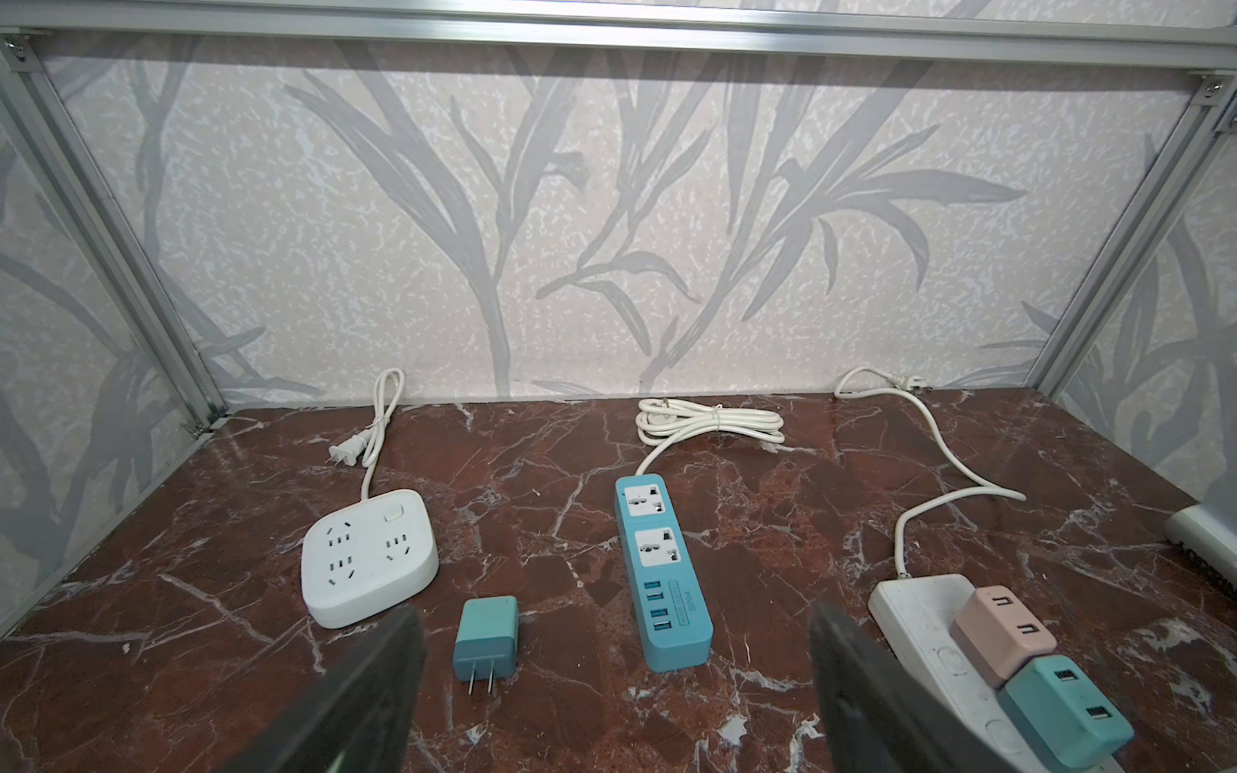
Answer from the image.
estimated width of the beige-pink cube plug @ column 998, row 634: 50 mm
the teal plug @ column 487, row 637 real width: 44 mm
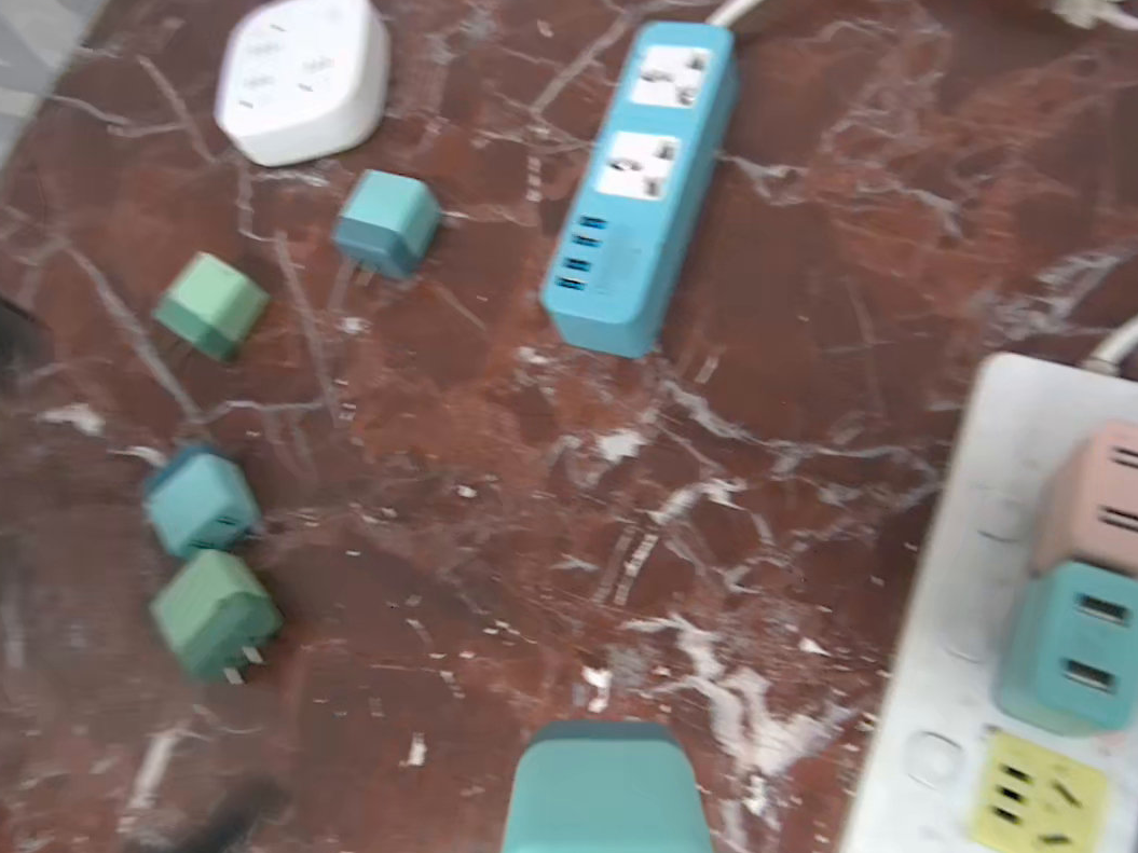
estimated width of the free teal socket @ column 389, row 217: 48 mm
